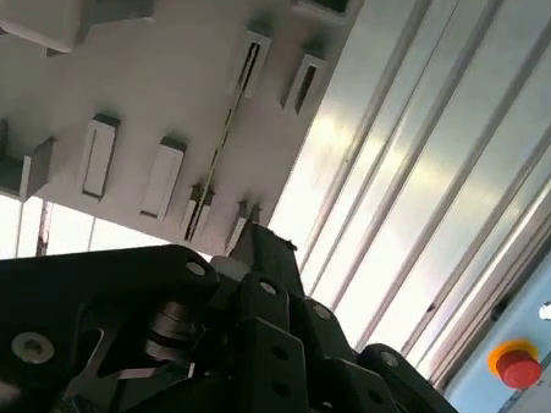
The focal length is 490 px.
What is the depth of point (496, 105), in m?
0.314
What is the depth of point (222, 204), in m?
0.351
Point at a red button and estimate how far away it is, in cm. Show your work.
Position in the image: (518, 368)
Edges: (503, 354), (533, 384)
Size in pixels = √((533 - 503)² + (384 - 354)²) = 42 px
Real size ≈ 3.1 cm
Distance = focal length · real size / size in pixels = 490 · 3.1 / 42 = 36.2 cm
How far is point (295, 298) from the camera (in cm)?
13.5
